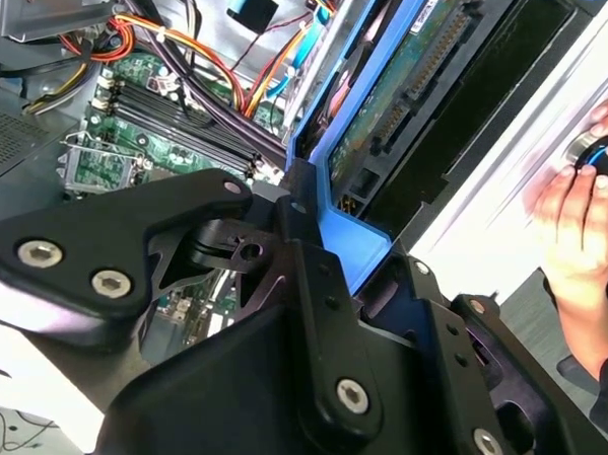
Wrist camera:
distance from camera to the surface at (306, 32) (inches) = 11
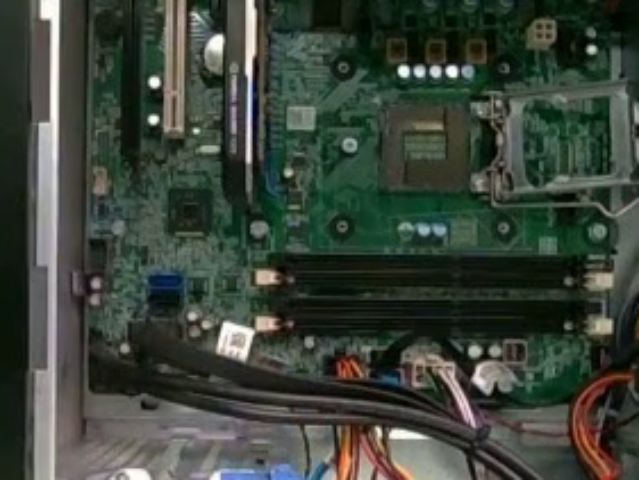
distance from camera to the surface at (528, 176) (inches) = 17
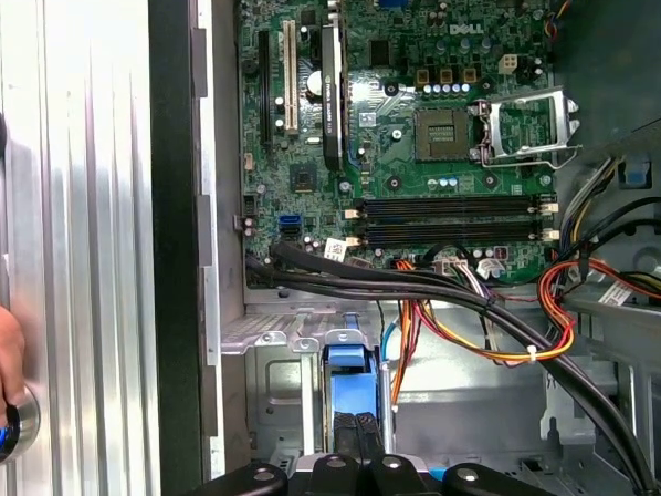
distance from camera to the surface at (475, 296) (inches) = 11
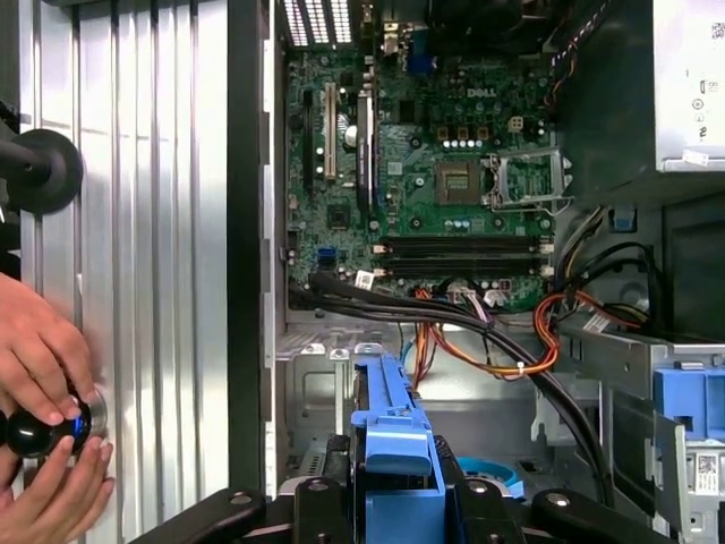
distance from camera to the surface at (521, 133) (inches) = 16
